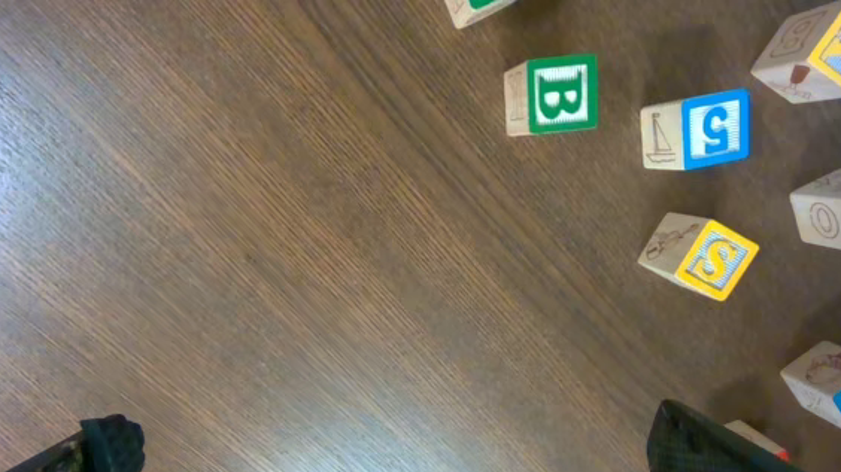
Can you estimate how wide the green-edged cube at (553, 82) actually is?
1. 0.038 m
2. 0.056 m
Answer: 1
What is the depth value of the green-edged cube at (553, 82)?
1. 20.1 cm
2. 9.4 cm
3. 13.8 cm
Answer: 1
